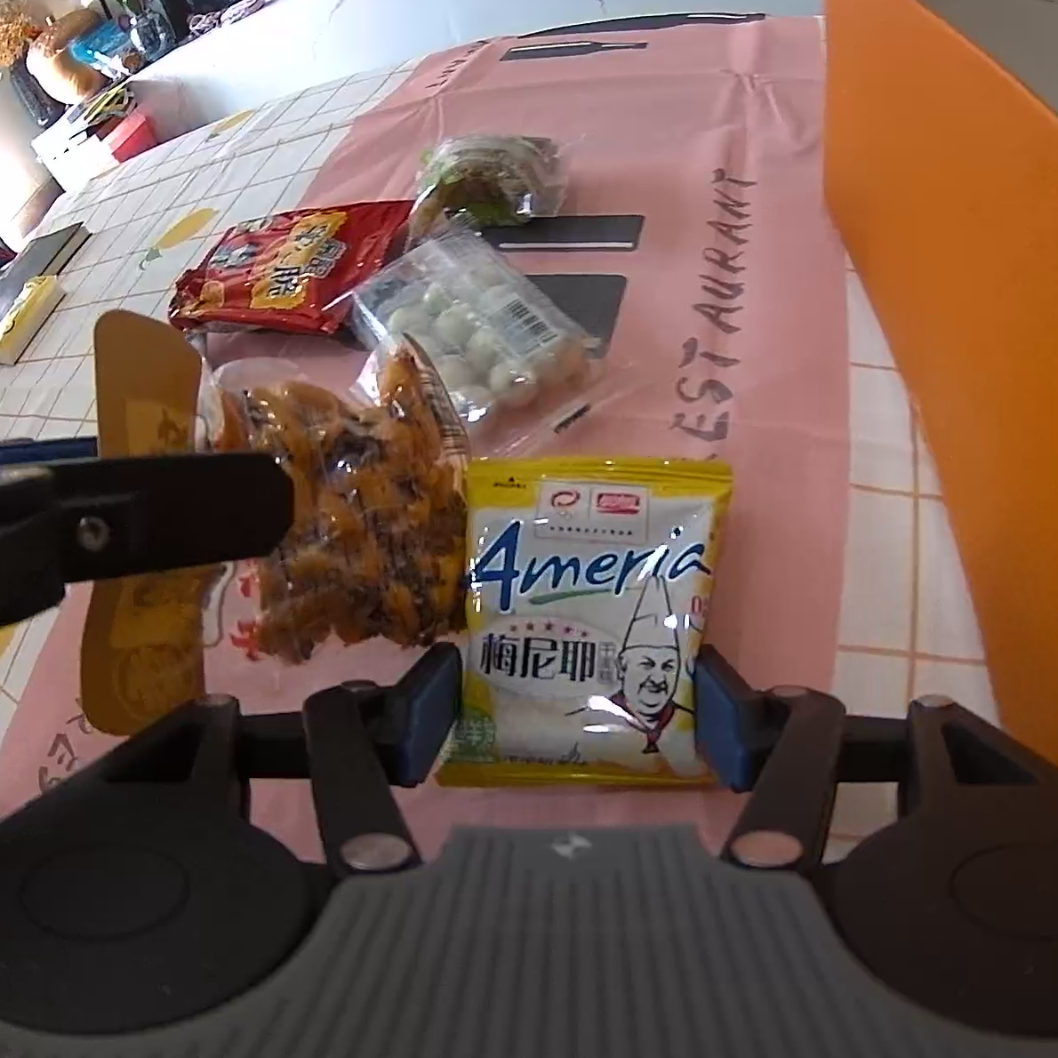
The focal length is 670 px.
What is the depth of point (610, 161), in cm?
29.2
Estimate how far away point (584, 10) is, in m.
1.307
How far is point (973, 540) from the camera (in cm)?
15.7
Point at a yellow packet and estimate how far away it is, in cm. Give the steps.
Position in the image: (592, 613)
Endpoints: (576, 781), (597, 458)
Span in pixels = √((597 - 576)² + (781 - 458)²) = 324 px
Real span ≈ 7.1 cm
Distance = focal length · real span / span in pixels = 670 · 7.1 / 324 = 14.7 cm
